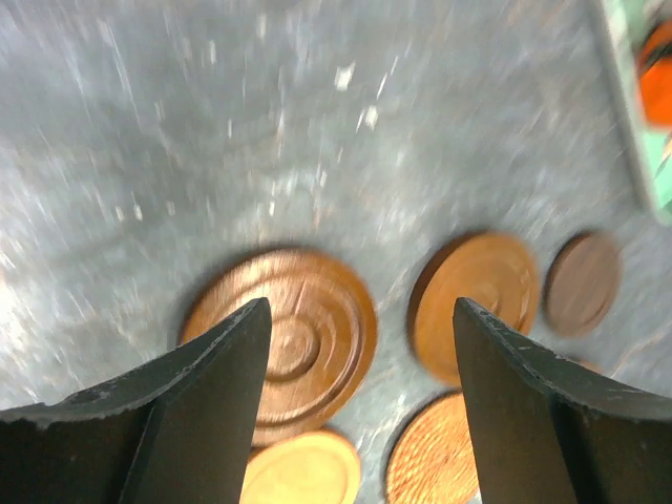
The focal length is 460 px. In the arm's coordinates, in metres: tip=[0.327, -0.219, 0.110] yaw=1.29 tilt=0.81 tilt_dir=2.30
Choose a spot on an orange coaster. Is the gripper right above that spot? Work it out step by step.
Orange coaster: at (302, 471)
Where the gripper would land: (274, 256)
Offset right in the picture ≈ 0.013 m
Offset up in the picture ≈ -0.137 m
Picture right, in the arm's axes = (cos(yaw), sin(yaw)) = (cos(1.29), sin(1.29)) = (0.277, 0.961)
Picture up, in the arm's axes = (-sin(yaw), cos(yaw)) = (-0.961, 0.277)
Move = offset right · picture right + offset up · picture up = 0.013 · (0.277, 0.961) + (-0.137) · (-0.961, 0.277) = (0.135, -0.025) m
New position = tip + move = (0.327, -0.219) + (0.135, -0.025) = (0.462, -0.244) m
Distance to move = √(0.135² + (-0.025)²) = 0.137 m
Lined up (within 0.02 m)? 0.137 ≥ 0.02, so no
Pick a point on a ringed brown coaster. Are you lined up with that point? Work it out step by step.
Ringed brown coaster: at (312, 288)
Where the gripper would land: (274, 256)
Offset right in the picture ≈ 0.020 m
Offset up in the picture ≈ -0.020 m
Picture right, in the arm's axes = (cos(yaw), sin(yaw)) = (cos(1.29), sin(1.29)) = (0.277, 0.961)
Picture up, in the arm's axes = (-sin(yaw), cos(yaw)) = (-0.961, 0.277)
Move = offset right · picture right + offset up · picture up = 0.020 · (0.277, 0.961) + (-0.020) · (-0.961, 0.277) = (0.025, 0.014) m
New position = tip + move = (0.327, -0.219) + (0.025, 0.014) = (0.352, -0.205) m
Distance to move = √(0.025² + 0.014²) = 0.029 m
Lined up (within 0.02 m)? 0.029 ≥ 0.02, so no
